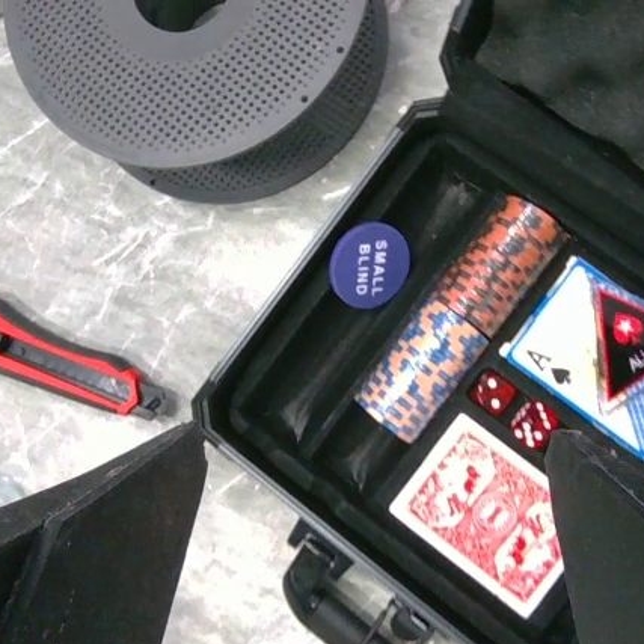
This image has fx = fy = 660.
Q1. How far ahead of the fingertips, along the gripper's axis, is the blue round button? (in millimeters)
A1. 187

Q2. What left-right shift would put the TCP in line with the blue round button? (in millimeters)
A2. 10 left

